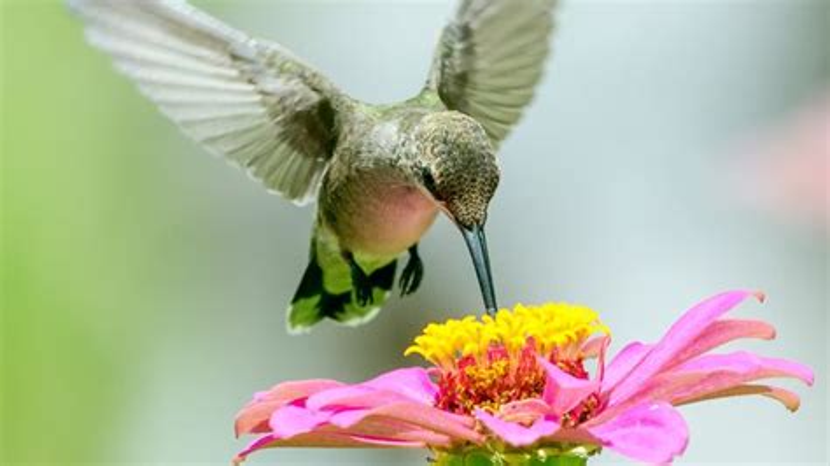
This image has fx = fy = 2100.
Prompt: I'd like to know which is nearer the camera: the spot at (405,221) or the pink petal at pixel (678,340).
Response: The pink petal at pixel (678,340).

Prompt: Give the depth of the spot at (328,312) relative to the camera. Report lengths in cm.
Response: 43.4 cm.

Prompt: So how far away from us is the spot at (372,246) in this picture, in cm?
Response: 40.2 cm.

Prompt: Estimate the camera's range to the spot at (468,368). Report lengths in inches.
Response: 12.5 in.

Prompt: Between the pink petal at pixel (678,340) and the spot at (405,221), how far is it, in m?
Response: 0.102 m.

